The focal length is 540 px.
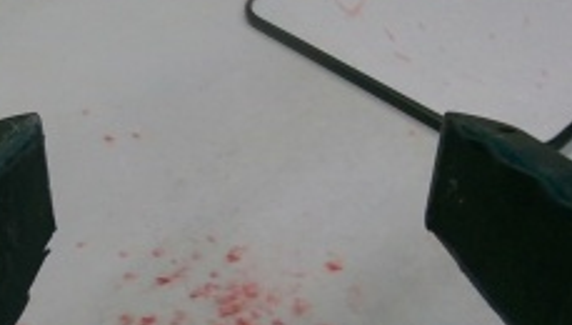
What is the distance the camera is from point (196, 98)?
23.8 centimetres

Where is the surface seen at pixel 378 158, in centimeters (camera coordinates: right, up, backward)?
(3.3, 0.1, -20.5)

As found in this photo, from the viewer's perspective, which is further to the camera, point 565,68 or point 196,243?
point 565,68

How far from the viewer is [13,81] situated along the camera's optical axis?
26.1 centimetres

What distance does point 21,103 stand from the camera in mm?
248

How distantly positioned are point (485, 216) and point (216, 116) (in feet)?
0.486

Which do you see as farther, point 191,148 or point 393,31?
point 393,31

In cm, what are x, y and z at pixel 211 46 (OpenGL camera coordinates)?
(-3.7, 5.6, -26.3)

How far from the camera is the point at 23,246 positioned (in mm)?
88

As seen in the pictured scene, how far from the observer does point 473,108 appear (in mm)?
213

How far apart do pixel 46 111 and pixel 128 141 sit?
0.169ft

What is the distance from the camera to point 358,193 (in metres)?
0.195

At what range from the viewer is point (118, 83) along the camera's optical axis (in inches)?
9.89

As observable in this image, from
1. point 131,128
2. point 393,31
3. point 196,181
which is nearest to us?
point 196,181

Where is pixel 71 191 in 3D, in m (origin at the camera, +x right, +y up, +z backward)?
(-0.086, -0.011, -0.207)

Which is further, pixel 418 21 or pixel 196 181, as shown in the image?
pixel 418 21

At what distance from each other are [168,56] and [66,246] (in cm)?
11.2

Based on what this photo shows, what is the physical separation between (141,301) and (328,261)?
0.204 ft

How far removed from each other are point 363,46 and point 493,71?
5.3 centimetres

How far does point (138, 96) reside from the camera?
0.796 ft

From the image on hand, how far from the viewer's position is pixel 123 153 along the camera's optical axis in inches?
8.60

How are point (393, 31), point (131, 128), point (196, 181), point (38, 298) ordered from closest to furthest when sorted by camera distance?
point (38, 298) < point (196, 181) < point (131, 128) < point (393, 31)
